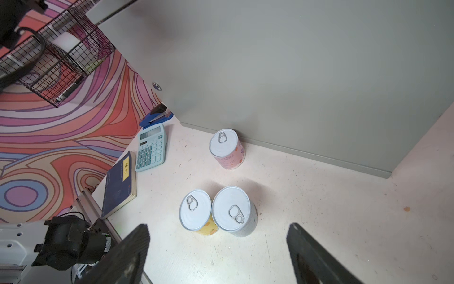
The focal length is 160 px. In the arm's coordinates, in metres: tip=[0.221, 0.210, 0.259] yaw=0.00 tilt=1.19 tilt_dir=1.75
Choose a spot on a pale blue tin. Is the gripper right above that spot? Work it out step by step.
Pale blue tin: pixel (232, 211)
Spot straight below the gripper: (276, 263)
Gap right in the image: about -0.052 m
Gap up in the image: about 0.069 m
Image right, in the arm's axes = (cos(yaw), sin(yaw)) = (cos(0.00), sin(0.00)) = (1.000, 0.000)
Image up, in the arm's axes = (-sin(yaw), cos(yaw)) = (0.000, 1.000)
Move = gap right * image right + gap up * image up = -0.052 * (1.000, 0.000) + 0.069 * (0.000, 1.000) = (-0.052, 0.069) m
Goal = tip + move = (0.221, 0.210) + (-0.052, 0.069) = (0.169, 0.279) m
Length of the move = sqrt((-0.052)^2 + 0.069^2) = 0.086 m
Lined up (within 0.02 m)? 0.086 >= 0.02, so no
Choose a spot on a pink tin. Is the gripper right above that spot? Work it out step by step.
Pink tin: pixel (226, 147)
Spot straight below the gripper: (276, 263)
Gap right in the image: about -0.056 m
Gap up in the image: about 0.202 m
Image right, in the arm's axes = (cos(yaw), sin(yaw)) = (cos(0.00), sin(0.00)) = (1.000, 0.000)
Image up, in the arm's axes = (-sin(yaw), cos(yaw)) = (0.000, 1.000)
Move = gap right * image right + gap up * image up = -0.056 * (1.000, 0.000) + 0.202 * (0.000, 1.000) = (-0.056, 0.202) m
Goal = tip + move = (0.221, 0.210) + (-0.056, 0.202) = (0.165, 0.412) m
Length of the move = sqrt((-0.056)^2 + 0.202^2) = 0.210 m
Lined up (within 0.02 m)? 0.210 >= 0.02, so no
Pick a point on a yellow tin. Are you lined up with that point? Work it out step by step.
Yellow tin: pixel (195, 209)
Spot straight below the gripper: (276, 263)
Gap right in the image: about -0.129 m
Gap up in the image: about 0.084 m
Image right, in the arm's axes = (cos(yaw), sin(yaw)) = (cos(0.00), sin(0.00)) = (1.000, 0.000)
Image up, in the arm's axes = (-sin(yaw), cos(yaw)) = (0.000, 1.000)
Move = gap right * image right + gap up * image up = -0.129 * (1.000, 0.000) + 0.084 * (0.000, 1.000) = (-0.129, 0.084) m
Goal = tip + move = (0.221, 0.210) + (-0.129, 0.084) = (0.092, 0.294) m
Length of the move = sqrt((-0.129)^2 + 0.084^2) = 0.154 m
Lined up (within 0.02 m)? 0.154 >= 0.02, so no
